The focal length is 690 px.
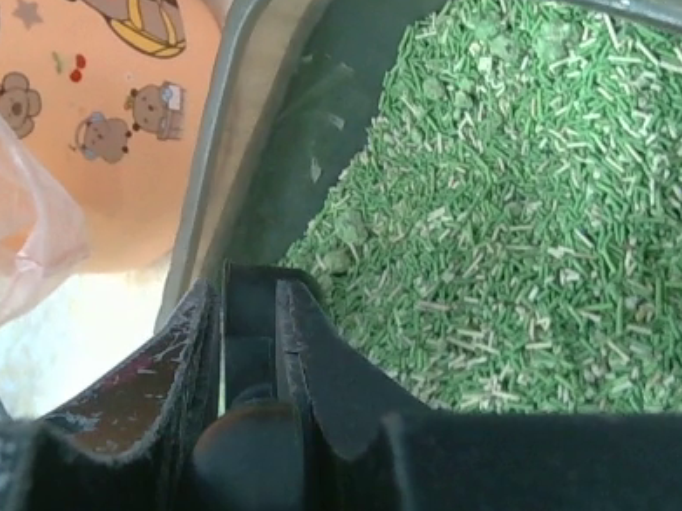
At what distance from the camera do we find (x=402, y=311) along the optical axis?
0.839 feet

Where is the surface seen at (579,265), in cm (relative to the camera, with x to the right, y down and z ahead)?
(7.8, 0.3, 23.4)

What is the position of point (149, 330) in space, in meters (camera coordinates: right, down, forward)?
(-0.131, 0.051, 0.463)

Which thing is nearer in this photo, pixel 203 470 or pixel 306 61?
pixel 203 470

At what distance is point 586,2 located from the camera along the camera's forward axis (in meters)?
0.138

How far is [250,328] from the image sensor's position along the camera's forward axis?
133mm

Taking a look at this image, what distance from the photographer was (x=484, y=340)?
0.237 meters

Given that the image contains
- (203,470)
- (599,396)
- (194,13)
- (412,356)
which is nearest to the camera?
(203,470)

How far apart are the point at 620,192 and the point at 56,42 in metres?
0.259

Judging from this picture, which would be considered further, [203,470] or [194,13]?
[194,13]

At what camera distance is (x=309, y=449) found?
0.239ft

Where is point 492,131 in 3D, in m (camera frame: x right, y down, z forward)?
(0.059, -0.049, 0.272)

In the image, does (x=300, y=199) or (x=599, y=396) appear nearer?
(x=599, y=396)

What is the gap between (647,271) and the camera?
0.224 m

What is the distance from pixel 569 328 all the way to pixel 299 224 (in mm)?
132

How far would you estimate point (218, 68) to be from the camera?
0.237 meters

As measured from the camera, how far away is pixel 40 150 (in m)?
0.322

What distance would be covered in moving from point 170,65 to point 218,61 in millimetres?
145

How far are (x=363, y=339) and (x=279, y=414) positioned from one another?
180mm

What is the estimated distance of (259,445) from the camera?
75 millimetres

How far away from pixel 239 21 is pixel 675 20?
0.142m

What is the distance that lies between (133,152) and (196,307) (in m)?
0.259

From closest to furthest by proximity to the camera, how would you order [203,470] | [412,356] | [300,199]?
[203,470] < [412,356] < [300,199]
